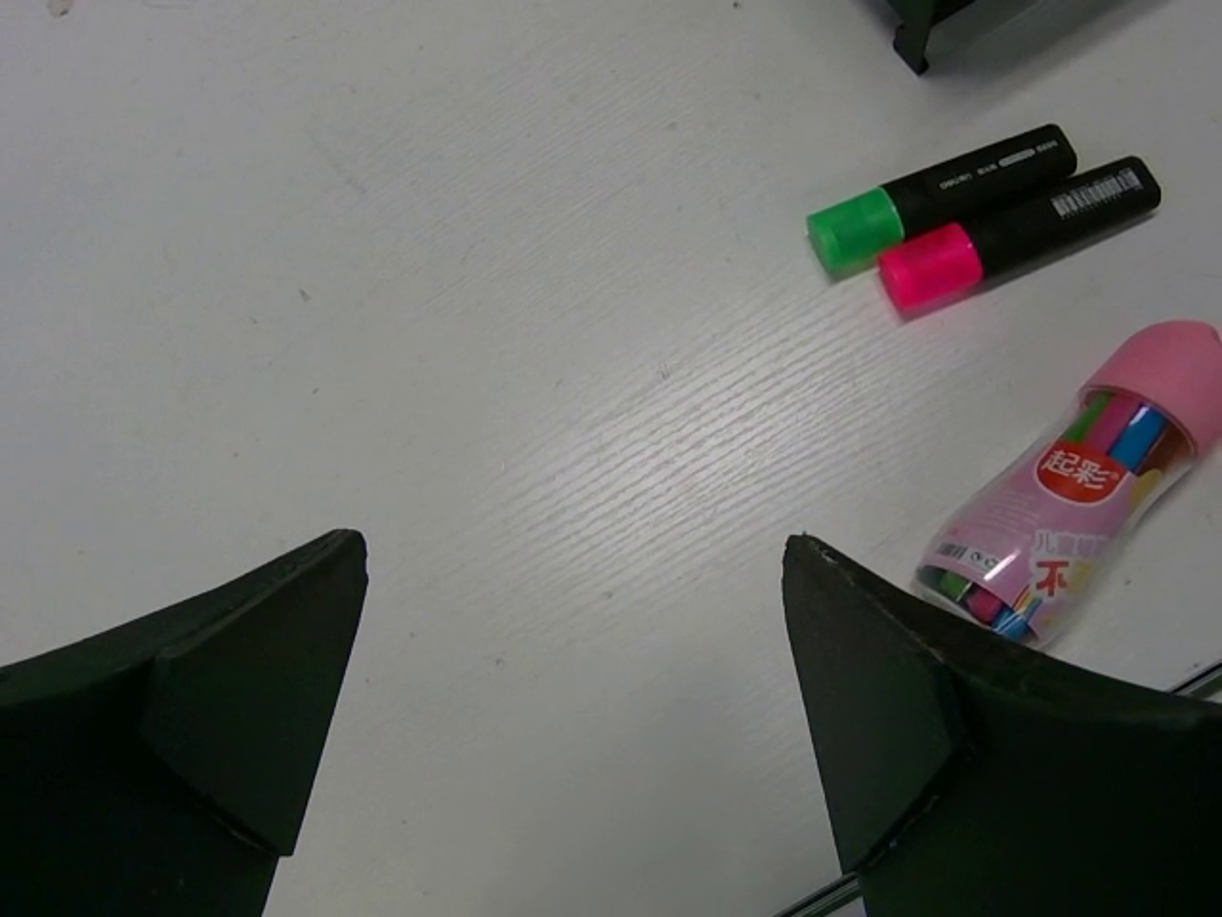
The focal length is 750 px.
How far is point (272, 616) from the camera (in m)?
0.109
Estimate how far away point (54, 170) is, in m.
0.449
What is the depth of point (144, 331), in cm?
40.5
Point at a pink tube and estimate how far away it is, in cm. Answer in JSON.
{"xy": [1079, 488], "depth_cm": 24.1}
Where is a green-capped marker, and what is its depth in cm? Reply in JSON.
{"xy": [938, 199], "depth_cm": 30.0}
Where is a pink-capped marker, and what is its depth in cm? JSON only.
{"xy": [1016, 234], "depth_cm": 29.0}
